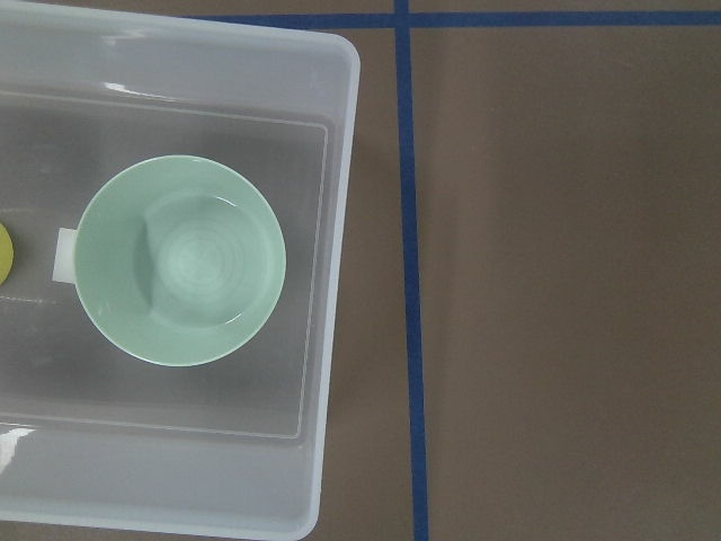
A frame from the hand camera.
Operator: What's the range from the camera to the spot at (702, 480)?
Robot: approx. 0.36 m
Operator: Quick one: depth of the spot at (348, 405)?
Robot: approx. 0.35 m
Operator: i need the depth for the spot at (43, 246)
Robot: approx. 0.34 m
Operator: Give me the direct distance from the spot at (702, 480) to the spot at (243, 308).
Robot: approx. 0.34 m
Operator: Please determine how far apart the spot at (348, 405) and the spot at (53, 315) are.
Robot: approx. 0.20 m
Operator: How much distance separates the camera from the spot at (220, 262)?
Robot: approx. 0.34 m
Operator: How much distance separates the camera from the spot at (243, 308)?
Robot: approx. 0.34 m
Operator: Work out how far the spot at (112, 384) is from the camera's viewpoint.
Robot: approx. 0.34 m
